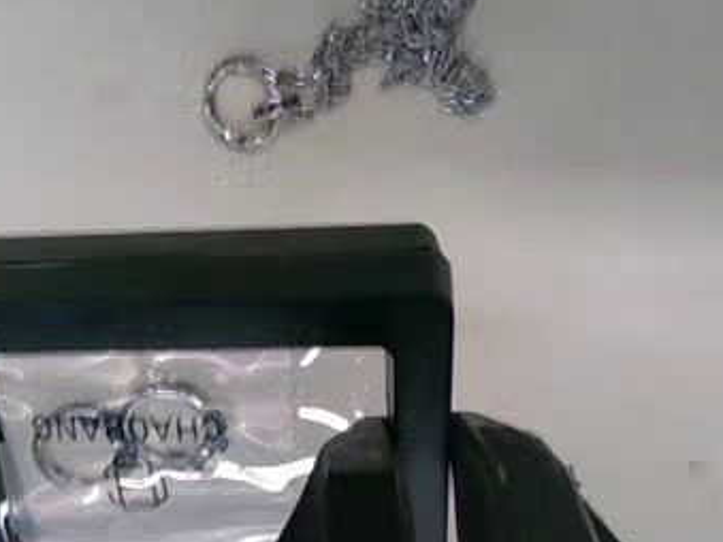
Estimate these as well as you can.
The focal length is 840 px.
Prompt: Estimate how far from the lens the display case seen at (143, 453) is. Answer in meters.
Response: Approximately 0.11m

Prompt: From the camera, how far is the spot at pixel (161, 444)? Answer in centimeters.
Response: Approximately 11cm

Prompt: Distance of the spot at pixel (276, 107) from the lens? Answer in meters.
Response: Approximately 0.20m

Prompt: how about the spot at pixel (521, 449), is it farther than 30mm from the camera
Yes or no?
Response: Yes

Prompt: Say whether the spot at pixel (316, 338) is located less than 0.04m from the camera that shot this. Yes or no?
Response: No

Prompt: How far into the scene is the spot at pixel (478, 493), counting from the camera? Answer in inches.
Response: Approximately 3in

